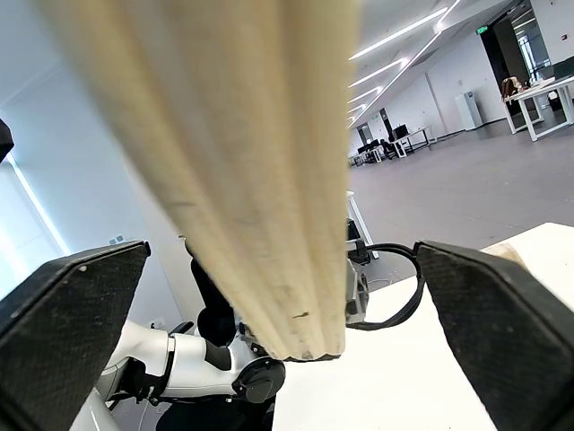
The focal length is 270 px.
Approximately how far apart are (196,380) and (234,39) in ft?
1.288

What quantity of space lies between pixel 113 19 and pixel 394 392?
509 mm

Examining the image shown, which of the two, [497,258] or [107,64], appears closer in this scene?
[107,64]

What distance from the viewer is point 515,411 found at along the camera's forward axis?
0.056 m

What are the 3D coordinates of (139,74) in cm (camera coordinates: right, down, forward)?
(-1.9, -2.1, 3.7)

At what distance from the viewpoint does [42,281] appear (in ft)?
0.204

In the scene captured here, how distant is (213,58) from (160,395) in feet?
1.273

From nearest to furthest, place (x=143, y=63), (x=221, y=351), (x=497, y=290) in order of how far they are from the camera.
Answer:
1. (x=143, y=63)
2. (x=497, y=290)
3. (x=221, y=351)

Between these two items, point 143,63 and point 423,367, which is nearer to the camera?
point 143,63

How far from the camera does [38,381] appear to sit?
0.052 metres

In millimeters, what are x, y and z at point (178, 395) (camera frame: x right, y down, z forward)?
(-132, 202, 341)

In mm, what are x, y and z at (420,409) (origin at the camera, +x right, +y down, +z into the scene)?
(188, 244, 377)

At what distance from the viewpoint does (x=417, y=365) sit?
1.464 ft

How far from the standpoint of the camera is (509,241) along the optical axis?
2.124 feet

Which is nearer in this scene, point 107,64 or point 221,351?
point 107,64

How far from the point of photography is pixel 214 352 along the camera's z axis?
37.3 centimetres

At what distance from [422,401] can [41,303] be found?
0.468 metres

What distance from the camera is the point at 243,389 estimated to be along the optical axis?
0.356m

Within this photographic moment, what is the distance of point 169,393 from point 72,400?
0.326m

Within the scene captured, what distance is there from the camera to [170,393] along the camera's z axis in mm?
335

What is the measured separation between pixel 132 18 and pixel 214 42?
1.1cm

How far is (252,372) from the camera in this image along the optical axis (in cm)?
35.2

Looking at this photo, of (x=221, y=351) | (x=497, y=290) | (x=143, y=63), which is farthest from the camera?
(x=221, y=351)
